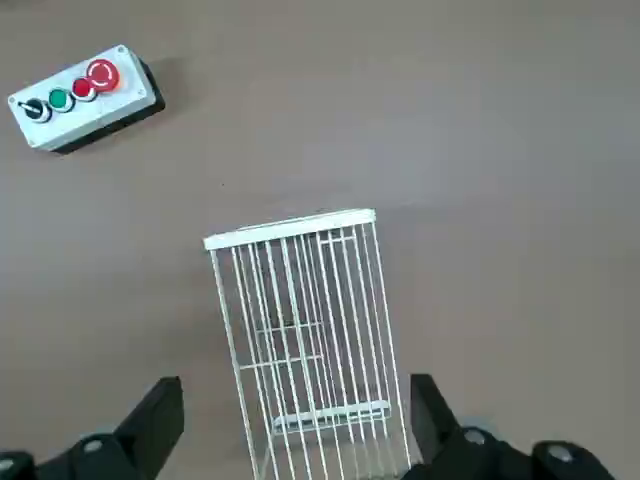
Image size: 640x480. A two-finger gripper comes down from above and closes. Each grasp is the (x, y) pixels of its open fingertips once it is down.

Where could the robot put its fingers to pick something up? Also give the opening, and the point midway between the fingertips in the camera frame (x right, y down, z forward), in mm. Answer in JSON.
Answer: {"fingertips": [[288, 212], [294, 244]], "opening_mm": 35, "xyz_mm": [-32, -14, 420]}

